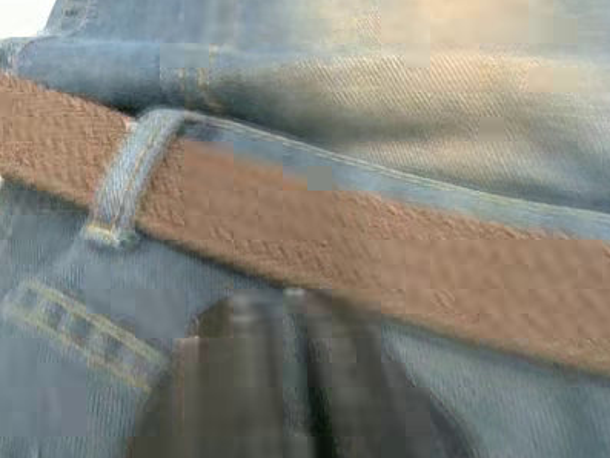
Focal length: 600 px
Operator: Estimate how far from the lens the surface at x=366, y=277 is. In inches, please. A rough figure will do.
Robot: 4in
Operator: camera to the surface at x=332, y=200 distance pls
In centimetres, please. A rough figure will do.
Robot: 11cm
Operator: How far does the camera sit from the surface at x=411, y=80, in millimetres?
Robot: 115mm
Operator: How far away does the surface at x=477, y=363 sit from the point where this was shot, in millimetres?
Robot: 98mm
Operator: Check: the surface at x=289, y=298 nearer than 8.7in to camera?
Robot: yes
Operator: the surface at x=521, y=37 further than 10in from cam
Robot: no
